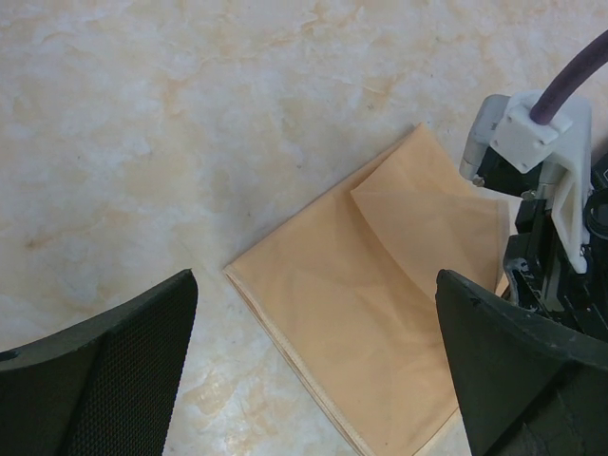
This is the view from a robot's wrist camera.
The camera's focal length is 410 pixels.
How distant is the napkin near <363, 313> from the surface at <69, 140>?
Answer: 28cm.
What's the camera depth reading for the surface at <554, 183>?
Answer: 16cm.
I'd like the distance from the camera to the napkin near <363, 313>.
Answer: 36cm.
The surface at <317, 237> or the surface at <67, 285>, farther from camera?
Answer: The surface at <317, 237>.
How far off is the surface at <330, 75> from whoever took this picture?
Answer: 39cm.
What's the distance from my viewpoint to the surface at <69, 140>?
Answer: 32cm.
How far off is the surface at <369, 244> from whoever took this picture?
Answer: 37cm.
